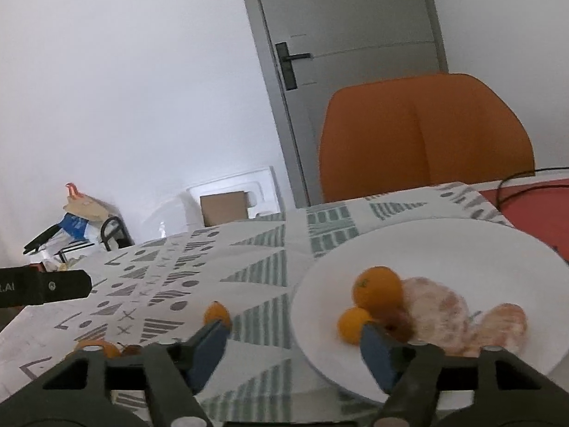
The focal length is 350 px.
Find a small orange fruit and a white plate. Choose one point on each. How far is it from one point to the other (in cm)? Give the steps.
Small orange fruit: pixel (351, 323), depth: about 22.8 cm
White plate: pixel (495, 264), depth: about 24.6 cm
Offset across the image: about 13.0 cm
Depth offset = 24.6 - 22.8 = 1.8 cm
Straight-line distance = sqrt(offset across the image^2 + depth offset^2) = sqrt(13.0^2 + 1.8^2) = 13.1 cm
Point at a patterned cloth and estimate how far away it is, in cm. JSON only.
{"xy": [151, 293], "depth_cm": 36.9}
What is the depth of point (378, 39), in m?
1.385
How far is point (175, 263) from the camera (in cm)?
44.3
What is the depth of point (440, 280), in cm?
26.9
